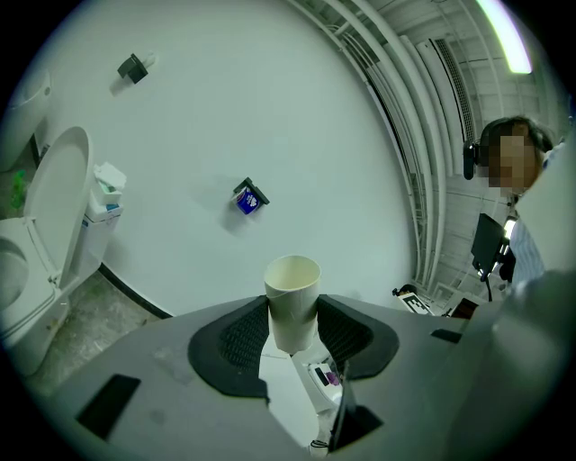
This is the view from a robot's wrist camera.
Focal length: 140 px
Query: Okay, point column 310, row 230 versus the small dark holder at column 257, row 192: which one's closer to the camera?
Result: The small dark holder at column 257, row 192
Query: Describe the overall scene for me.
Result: A gripper with dark jaws is holding a pale, cup-like tube in front of a plain, light wall with dark holders fixed to it. A white toilet with its lid raised stands on a grey floor to the left. On the right is a person wearing a headset, with pipes and a bright ceiling light above.
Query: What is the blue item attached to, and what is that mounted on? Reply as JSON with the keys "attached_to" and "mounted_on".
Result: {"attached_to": "dark holder", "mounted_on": "wall"}
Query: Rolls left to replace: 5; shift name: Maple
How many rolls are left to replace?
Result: 5 rolls
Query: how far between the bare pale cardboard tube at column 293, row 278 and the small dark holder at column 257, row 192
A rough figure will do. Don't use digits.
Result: Sixty-one centimetres
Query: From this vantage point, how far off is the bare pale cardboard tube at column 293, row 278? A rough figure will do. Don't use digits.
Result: Eleven centimetres
